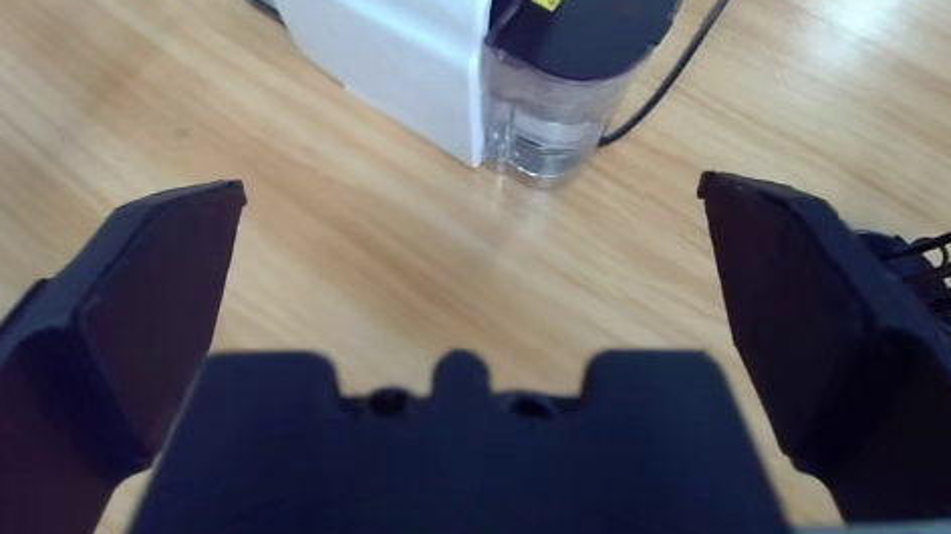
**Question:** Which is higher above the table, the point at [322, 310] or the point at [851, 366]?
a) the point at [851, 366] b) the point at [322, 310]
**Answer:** a

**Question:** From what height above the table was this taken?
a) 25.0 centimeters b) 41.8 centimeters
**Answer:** b

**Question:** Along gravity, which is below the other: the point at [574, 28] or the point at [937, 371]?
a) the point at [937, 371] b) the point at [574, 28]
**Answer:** b

